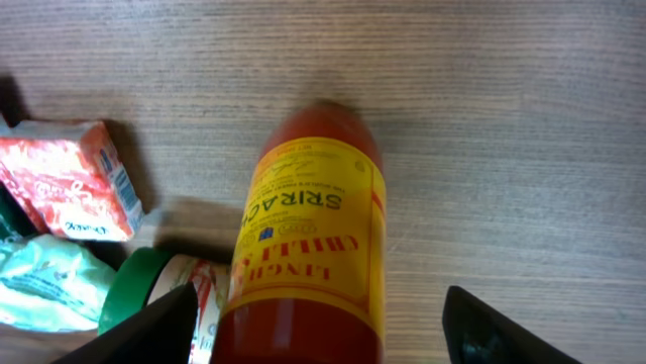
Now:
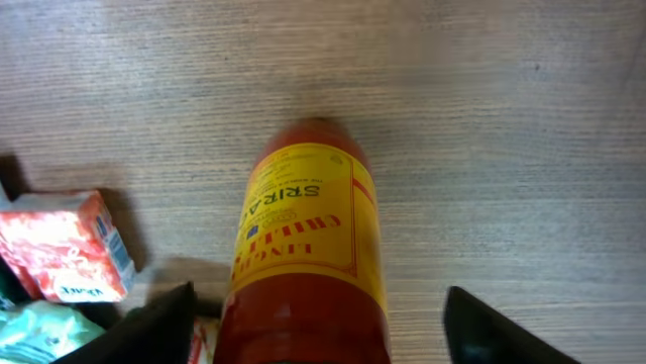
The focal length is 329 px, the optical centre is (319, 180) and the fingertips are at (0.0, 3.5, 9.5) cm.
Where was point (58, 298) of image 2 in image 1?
[64, 234]
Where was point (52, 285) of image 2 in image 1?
[58, 220]
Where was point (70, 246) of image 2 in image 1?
[73, 179]
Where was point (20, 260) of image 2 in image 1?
[23, 191]
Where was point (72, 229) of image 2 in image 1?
[74, 160]
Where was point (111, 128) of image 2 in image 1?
[115, 50]
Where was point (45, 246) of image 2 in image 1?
[47, 177]
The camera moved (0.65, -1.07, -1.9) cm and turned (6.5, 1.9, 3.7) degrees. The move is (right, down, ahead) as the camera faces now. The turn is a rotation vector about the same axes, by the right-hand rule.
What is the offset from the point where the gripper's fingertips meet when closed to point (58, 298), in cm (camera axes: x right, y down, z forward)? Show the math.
Same point in image 1: (64, 234)
Lens distortion: small
With the camera's turn undone = (64, 234) rotated by (-6.5, -1.9, -3.7) degrees = (44, 293)
Disparity in x = 44 - 58 = -14 px
Pixels from centre = 44 - 319 = -275 px
Depth = (focal length * move right - pixels from centre * move ahead) / disparity = (329 * 0.65 - (-275) * (-1.9)) / (-14) = (213.85 - 522.5) / (-14) = -308.65 / (-14) = 22.0 cm
Right of the camera ~ -17.8 cm
Down from the camera ~ 8.0 cm
Offset = (right, down, depth) - fingertips = (-17.8, 8.0, 22.0) - (0.0, 3.5, 9.5) = (-17.8, 4.5, 12.5) cm
Between the fingers? no
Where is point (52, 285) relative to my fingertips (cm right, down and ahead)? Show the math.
Same point in image 1: (58, 220)
Lens distortion: small, but the parallax is too slight for a reliable depth
Depth ~ 21.0 cm
Right of the camera ~ -17.3 cm
Down from the camera ~ 6.8 cm
Offset = (right, down, depth) - fingertips = (-17.3, 6.8, 21.0) - (0.0, 3.5, 9.5) = (-17.3, 3.3, 11.5) cm
Between the fingers? no
